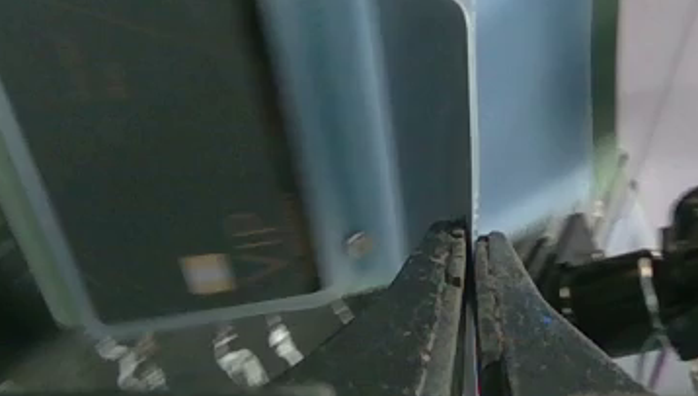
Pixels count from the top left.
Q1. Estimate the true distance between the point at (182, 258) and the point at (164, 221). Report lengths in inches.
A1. 0.4 in.

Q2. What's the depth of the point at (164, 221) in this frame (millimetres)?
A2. 176 mm.

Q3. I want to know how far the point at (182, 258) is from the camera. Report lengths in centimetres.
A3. 18.2 cm.

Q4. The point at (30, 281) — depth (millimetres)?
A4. 227 mm.

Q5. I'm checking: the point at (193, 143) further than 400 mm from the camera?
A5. No.

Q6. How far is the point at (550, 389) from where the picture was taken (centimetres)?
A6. 7.7 cm.

